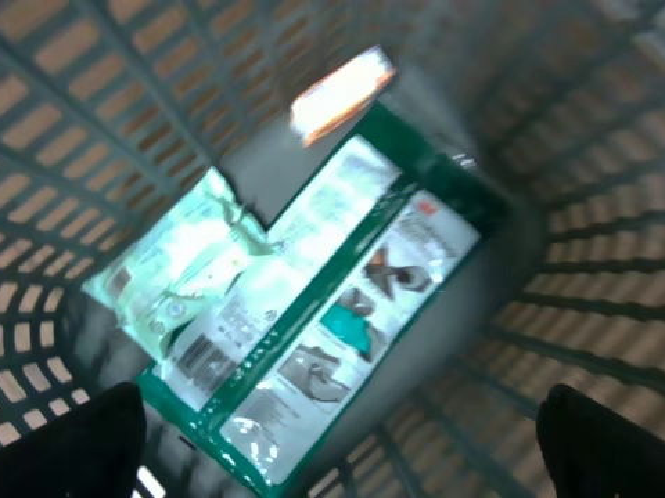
(1) In a straight line, how far is the pale green packet at (x=171, y=275) from the fingertips, in cm? Number only.
Solution: 26.0
